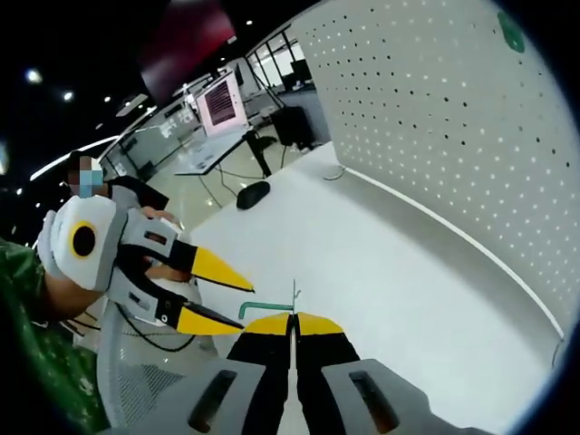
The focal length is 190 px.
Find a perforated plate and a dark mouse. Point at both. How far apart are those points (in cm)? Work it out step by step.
Perforated plate: at (436, 103), depth ≈ 15.0 cm
Dark mouse: at (250, 195), depth ≈ 46.6 cm
Gap across the image ≈ 29.3 cm
Depth gap = 46.6 − 15.0 = 31.6 cm
Distance = √(gap across the image² + depth gap²) = √(29.3² + 31.6²) = 43.1 cm
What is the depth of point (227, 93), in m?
0.558
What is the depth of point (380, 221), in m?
0.311
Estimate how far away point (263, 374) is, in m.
0.050
